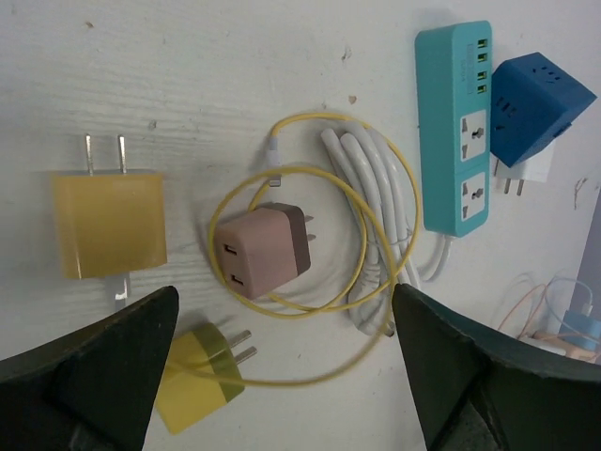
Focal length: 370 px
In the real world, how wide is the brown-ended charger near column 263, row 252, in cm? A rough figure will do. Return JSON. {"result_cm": 5}
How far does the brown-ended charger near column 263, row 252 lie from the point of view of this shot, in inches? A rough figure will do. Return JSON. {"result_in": 8}
